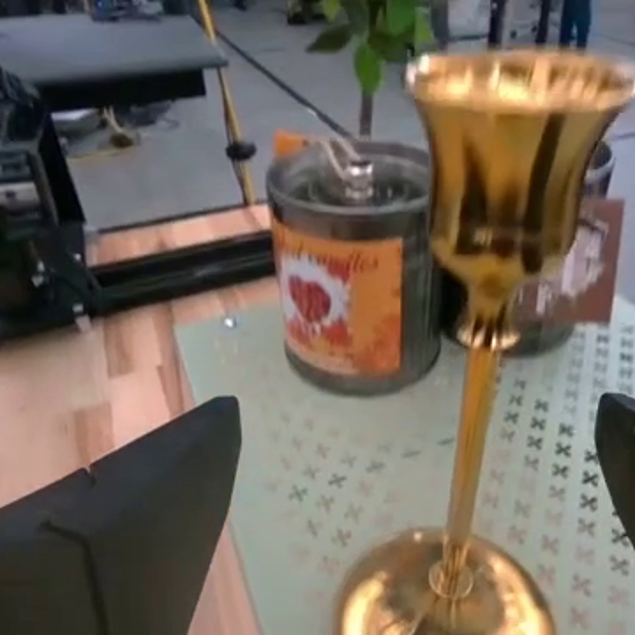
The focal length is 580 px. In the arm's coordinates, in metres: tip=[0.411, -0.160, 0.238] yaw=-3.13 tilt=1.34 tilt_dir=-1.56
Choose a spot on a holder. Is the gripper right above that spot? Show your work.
Holder: pixel (357, 265)
Where the gripper would land: (423, 419)
Offset right in the image: about -0.016 m
Offset up in the image: about 0.113 m
Image right, in the arm's axes = (cos(yaw), sin(yaw)) = (cos(-3.13), sin(-3.13)) = (-1.000, -0.012)
Image up, in the arm's axes = (-sin(yaw), cos(yaw)) = (0.012, -1.000)
Move = offset right * image right + offset up * image up = -0.016 * (-1.000, -0.012) + 0.113 * (0.012, -1.000) = (0.017, -0.113) m
Target = tip + move = (0.411, -0.160) + (0.017, -0.113) = (0.428, -0.273) m
Length of the move = sqrt(0.017^2 + (-0.113)^2) = 0.114 m
Lined up (within 0.02 m)? 0.114 >= 0.02, so no
